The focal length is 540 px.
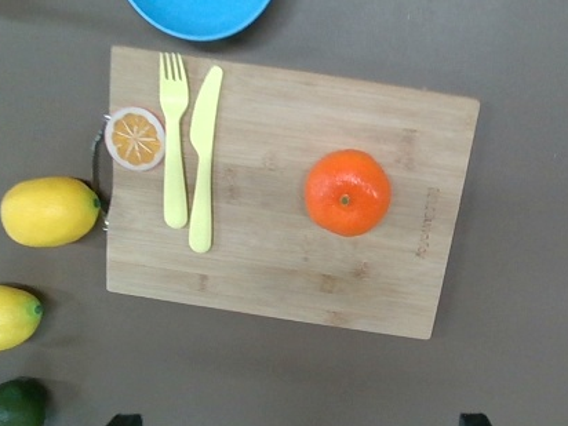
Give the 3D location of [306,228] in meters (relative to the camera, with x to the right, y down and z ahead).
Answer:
(0.022, 0.014, 0.508)

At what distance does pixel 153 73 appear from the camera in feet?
1.606

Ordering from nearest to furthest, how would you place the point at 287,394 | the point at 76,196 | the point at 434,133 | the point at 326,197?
the point at 326,197 < the point at 434,133 < the point at 76,196 < the point at 287,394

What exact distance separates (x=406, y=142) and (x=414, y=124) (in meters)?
0.017

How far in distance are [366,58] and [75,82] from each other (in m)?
0.267

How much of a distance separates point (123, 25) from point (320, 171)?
0.222m

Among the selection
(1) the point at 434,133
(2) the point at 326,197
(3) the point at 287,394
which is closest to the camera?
(2) the point at 326,197

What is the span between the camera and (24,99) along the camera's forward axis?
52.3 cm

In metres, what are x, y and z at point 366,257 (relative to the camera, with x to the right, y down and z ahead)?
(0.079, 0.042, 0.508)

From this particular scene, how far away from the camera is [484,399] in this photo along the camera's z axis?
54.1 centimetres

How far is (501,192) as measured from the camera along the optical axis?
1.594ft

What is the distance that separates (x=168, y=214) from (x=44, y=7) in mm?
212

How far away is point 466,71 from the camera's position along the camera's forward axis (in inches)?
18.23

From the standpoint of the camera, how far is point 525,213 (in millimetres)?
487

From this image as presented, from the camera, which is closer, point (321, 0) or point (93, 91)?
point (321, 0)

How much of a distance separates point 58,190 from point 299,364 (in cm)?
28.7

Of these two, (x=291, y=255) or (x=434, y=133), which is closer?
(x=434, y=133)

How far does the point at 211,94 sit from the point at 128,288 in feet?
0.699

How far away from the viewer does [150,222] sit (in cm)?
52.7

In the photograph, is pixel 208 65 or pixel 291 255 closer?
pixel 208 65

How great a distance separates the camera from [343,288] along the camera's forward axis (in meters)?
0.519

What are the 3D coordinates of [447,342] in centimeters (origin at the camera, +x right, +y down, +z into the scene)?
(16.7, 13.3, 53.0)

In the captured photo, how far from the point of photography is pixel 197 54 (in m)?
0.492
